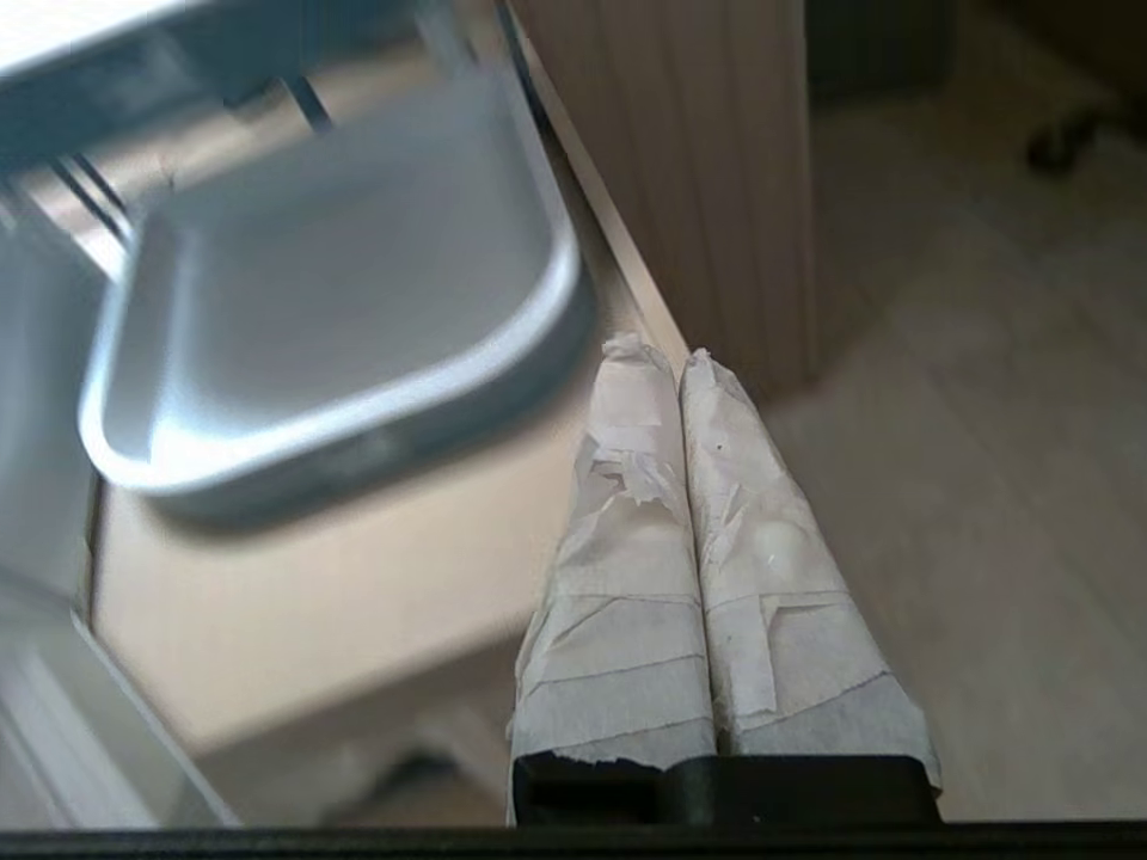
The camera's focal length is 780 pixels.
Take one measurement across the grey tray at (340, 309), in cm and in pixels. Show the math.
Actual span ≈ 34.7 cm
Endpoints: (80, 417), (567, 216)
Apparent span = √((567 − 80)² + (417 − 216)²) = 527 px
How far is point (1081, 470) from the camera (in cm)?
133.4
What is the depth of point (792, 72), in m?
0.980
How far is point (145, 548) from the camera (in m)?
0.508
